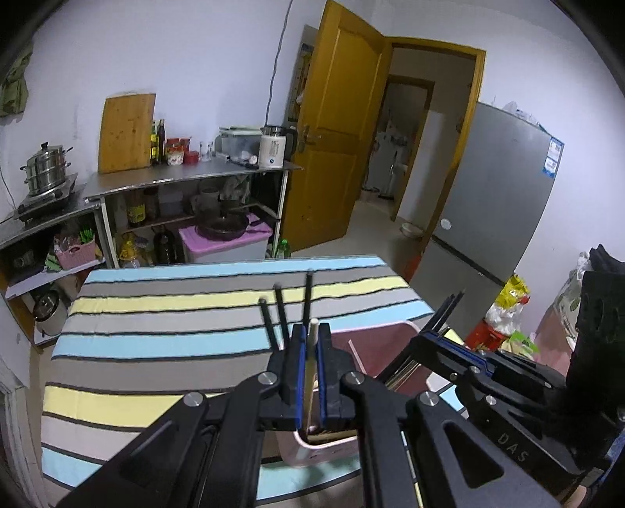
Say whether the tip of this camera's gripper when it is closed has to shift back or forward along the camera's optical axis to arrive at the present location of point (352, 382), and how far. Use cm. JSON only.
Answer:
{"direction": "back", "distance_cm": 5.6}

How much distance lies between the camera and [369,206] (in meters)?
3.356

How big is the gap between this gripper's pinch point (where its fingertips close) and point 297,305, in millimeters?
302

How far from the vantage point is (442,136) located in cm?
218.5

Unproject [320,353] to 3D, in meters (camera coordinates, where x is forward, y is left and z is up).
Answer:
(0.094, -0.005, -0.035)

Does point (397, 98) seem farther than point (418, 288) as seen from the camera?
Yes

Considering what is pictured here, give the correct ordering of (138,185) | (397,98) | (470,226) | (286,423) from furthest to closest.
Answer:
(397,98) → (470,226) → (138,185) → (286,423)

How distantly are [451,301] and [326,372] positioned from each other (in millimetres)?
140

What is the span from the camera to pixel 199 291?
414mm

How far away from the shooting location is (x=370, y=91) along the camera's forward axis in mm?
1450

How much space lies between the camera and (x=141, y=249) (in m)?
1.194

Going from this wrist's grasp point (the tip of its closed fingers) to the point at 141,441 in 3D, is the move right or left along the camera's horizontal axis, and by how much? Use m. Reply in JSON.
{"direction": "left", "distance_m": 0.047}

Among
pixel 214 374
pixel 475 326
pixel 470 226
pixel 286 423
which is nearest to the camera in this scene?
pixel 286 423

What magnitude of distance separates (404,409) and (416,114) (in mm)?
3739

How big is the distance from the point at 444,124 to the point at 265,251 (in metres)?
2.501

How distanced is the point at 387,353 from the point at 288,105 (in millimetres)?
1813

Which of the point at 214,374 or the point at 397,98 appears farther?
the point at 397,98

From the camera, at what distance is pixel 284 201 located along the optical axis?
5.053ft

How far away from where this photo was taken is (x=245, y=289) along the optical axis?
443 millimetres

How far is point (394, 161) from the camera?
359.0 cm

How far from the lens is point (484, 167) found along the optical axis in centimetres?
81.3

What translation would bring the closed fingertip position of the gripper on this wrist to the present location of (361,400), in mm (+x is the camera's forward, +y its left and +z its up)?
(-63, -17, -8)

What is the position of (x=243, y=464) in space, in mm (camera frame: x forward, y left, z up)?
(43, 16, -48)

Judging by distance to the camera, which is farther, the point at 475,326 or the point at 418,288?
the point at 418,288

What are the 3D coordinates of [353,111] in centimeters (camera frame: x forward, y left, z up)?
(148.6, -32.9, 115.7)

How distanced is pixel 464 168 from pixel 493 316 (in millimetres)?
822

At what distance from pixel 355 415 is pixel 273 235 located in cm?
151.5
